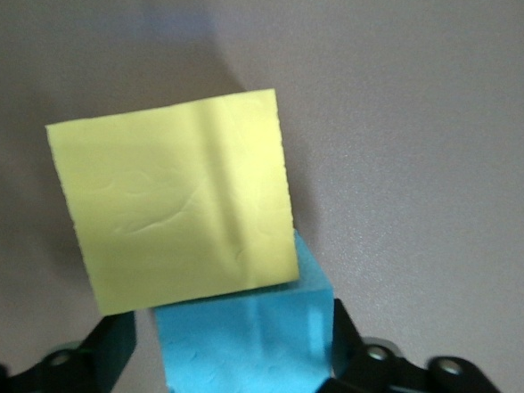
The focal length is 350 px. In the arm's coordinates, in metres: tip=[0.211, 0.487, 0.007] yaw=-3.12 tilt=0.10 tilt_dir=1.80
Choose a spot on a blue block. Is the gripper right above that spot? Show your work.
Blue block: pixel (261, 339)
Going straight down, the gripper lands at: (229, 306)
Offset right in the image: about 0.012 m
Offset up in the image: about 0.016 m, after correcting for the viewing angle (in raw pixels, the point is below the landing spot)
Image right, in the arm's axes = (cos(yaw), sin(yaw)) = (cos(-3.12), sin(-3.12)) = (-1.000, -0.022)
Image up, in the arm's axes = (-sin(yaw), cos(yaw)) = (0.022, -1.000)
Move = offset right * image right + offset up * image up = 0.012 * (-1.000, -0.022) + 0.016 * (0.022, -1.000) = (-0.012, -0.016) m
Target = tip + move = (0.211, 0.487) + (-0.012, -0.016) = (0.199, 0.471) m
Length of the move = sqrt((-0.012)^2 + (-0.016)^2) = 0.02000 m
Lined up (within 0.02 m)? 0.02000 >= 0.02, so no
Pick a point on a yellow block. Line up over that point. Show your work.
Yellow block: pixel (176, 190)
Going straight down, the gripper lands at: (229, 306)
Offset right in the image: about -0.013 m
Offset up in the image: about 0.069 m
Image right, in the arm's axes = (cos(yaw), sin(yaw)) = (cos(-3.12), sin(-3.12)) = (-1.000, -0.022)
Image up, in the arm's axes = (-sin(yaw), cos(yaw)) = (0.022, -1.000)
Move = offset right * image right + offset up * image up = -0.013 * (-1.000, -0.022) + 0.069 * (0.022, -1.000) = (0.015, -0.069) m
Target = tip + move = (0.211, 0.487) + (0.015, -0.069) = (0.226, 0.418) m
Length of the move = sqrt(0.015^2 + (-0.069)^2) = 0.071 m
Lined up already (within 0.02 m)? 0.071 >= 0.02, so no
